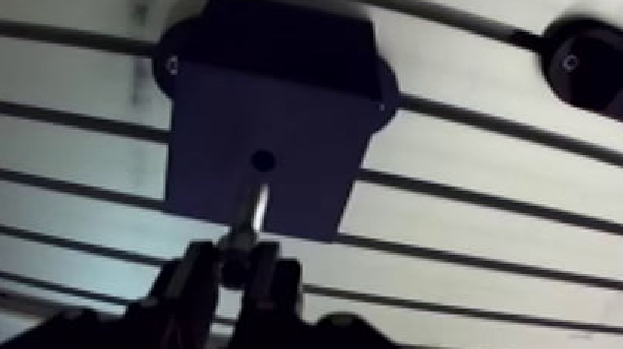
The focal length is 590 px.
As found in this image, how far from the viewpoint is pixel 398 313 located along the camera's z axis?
0.393 metres

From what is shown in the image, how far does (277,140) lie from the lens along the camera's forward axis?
0.715 feet

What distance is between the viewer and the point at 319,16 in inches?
9.95

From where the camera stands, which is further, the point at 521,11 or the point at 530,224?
the point at 530,224

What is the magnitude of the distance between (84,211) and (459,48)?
236mm

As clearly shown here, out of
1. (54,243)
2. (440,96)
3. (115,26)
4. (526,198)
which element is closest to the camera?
(115,26)

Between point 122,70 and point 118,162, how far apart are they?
59 millimetres

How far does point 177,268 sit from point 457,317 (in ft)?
0.927

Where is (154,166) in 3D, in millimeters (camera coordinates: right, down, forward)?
(-87, -5, 317)

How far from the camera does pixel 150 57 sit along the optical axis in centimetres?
27.5

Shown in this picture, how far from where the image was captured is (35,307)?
0.397 m

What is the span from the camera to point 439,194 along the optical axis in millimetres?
327

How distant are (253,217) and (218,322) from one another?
0.761 ft

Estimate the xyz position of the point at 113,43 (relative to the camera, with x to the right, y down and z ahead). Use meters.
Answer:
(-0.099, -0.066, 0.275)

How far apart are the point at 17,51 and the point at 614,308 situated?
433 millimetres

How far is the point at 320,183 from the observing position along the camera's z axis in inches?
9.05

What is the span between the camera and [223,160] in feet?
0.735

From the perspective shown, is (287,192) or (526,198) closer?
(287,192)

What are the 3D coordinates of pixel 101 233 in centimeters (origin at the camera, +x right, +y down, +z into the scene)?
(-13.3, 3.6, 35.0)

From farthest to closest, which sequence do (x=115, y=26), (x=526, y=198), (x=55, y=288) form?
(x=55, y=288) → (x=526, y=198) → (x=115, y=26)

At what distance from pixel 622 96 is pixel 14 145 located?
32.2cm

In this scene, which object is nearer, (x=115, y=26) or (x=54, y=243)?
(x=115, y=26)

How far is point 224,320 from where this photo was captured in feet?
1.319
